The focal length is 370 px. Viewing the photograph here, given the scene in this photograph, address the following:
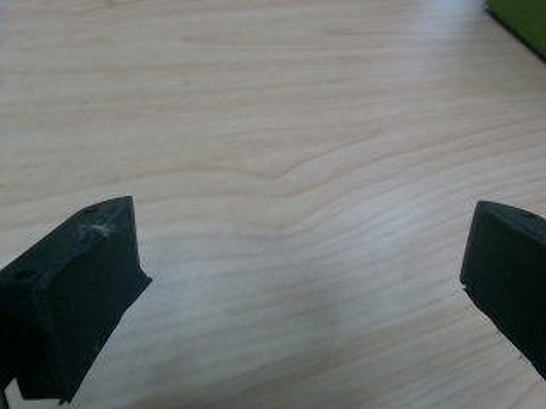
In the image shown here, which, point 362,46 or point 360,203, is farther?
point 362,46

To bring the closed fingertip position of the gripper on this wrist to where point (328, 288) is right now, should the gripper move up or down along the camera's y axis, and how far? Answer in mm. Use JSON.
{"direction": "down", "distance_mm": 24}

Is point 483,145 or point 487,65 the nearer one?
point 483,145

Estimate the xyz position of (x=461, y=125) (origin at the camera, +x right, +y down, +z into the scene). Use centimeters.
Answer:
(10.1, -4.3, 20.0)

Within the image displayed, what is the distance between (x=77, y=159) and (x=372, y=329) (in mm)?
138

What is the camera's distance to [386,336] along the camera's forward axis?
13.0cm

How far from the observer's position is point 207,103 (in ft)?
0.61

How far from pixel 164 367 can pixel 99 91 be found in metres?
0.14

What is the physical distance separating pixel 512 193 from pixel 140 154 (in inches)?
6.81

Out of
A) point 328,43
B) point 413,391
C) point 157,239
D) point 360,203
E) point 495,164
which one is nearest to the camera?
point 413,391

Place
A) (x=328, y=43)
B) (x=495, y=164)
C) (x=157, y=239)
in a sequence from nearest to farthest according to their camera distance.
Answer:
(x=157, y=239)
(x=495, y=164)
(x=328, y=43)

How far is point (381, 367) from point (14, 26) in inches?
10.05

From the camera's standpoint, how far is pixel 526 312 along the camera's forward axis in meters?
0.07

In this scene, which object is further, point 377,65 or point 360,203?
point 377,65

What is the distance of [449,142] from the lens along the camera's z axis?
0.19m

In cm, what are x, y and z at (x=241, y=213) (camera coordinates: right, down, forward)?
(-1.3, 0.4, 15.2)

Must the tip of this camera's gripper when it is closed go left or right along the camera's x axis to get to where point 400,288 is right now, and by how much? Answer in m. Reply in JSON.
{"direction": "right", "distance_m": 0.041}

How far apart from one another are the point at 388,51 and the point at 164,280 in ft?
0.64

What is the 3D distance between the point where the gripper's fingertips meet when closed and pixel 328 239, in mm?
39

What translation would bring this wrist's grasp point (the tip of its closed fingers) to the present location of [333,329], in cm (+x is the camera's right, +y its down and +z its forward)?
(1.3, 3.6, 1.5)

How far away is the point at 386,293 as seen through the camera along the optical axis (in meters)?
0.14

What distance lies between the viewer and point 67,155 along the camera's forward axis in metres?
0.16

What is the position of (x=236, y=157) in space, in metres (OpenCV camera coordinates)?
(-0.017, -0.021, 0.169)

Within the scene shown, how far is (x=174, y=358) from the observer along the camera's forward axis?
0.12 metres

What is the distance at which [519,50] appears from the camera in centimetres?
25.2

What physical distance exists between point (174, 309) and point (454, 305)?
102 mm

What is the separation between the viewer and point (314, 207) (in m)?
0.16
